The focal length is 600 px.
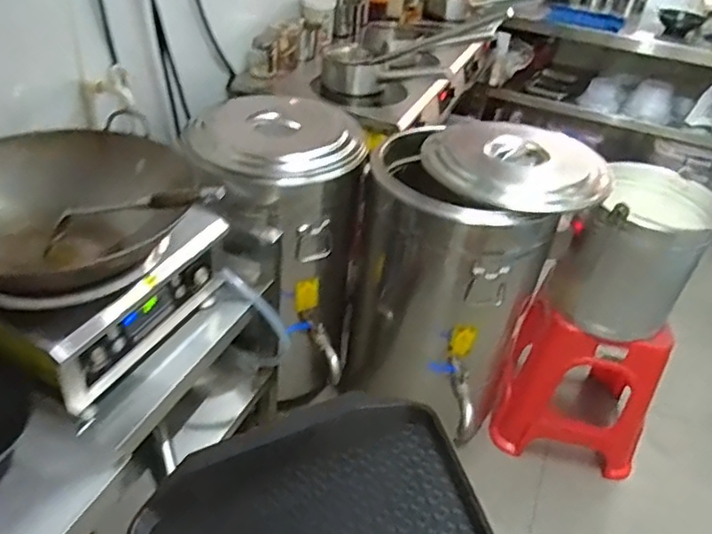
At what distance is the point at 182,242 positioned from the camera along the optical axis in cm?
104.2

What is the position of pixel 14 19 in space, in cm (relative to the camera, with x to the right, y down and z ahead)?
(-73.0, -53.0, 123.8)

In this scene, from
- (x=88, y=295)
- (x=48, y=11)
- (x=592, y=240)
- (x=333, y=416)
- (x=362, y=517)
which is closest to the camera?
(x=362, y=517)

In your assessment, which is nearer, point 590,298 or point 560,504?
point 590,298

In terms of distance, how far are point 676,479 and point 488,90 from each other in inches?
68.23

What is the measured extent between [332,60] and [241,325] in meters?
0.959

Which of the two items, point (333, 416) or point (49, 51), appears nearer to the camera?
point (333, 416)

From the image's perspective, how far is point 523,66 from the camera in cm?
268.2

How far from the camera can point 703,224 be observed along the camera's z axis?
4.434 ft

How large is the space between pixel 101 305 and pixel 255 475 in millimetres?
480

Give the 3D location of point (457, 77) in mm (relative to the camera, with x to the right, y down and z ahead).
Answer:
(350, -652, 2074)

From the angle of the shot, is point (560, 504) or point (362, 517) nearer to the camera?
point (362, 517)

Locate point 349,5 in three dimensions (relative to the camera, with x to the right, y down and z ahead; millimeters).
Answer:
(-24, -942, 2153)

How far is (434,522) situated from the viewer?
0.467 m

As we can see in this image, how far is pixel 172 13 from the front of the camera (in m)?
1.443

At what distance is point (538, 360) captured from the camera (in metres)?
1.641

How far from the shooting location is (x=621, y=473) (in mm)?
1701

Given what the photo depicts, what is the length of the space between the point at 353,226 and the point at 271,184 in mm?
298

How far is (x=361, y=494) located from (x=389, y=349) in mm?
1019

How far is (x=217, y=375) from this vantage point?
1459 mm

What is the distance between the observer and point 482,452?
173.3 centimetres

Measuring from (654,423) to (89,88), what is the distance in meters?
1.849

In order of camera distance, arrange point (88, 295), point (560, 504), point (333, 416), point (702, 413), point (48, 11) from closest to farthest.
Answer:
point (333, 416) < point (88, 295) < point (48, 11) < point (560, 504) < point (702, 413)
